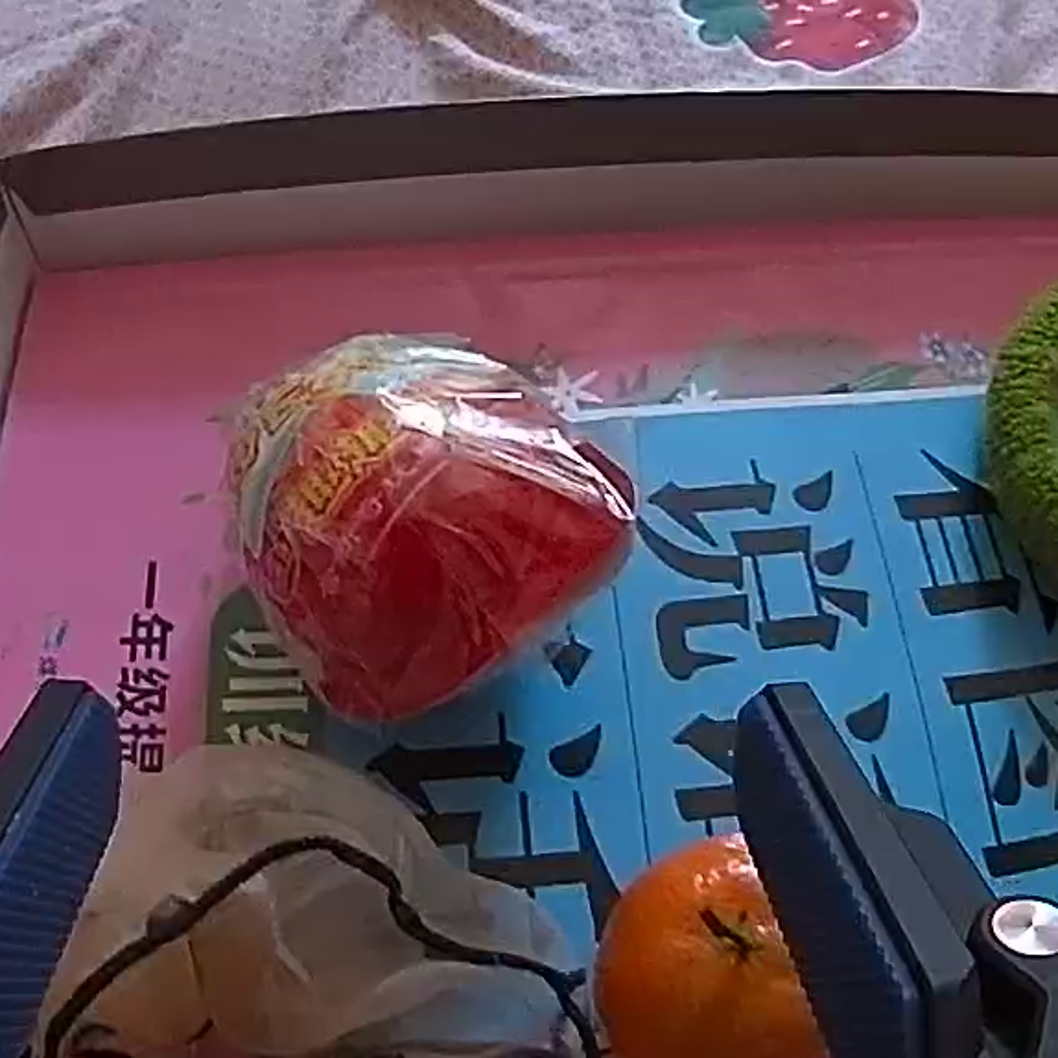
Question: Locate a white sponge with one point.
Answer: Not in the image

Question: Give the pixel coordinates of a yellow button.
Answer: No yellow button in this image

Question: Locate a cream gauze pouch with one point.
Answer: (273, 1020)

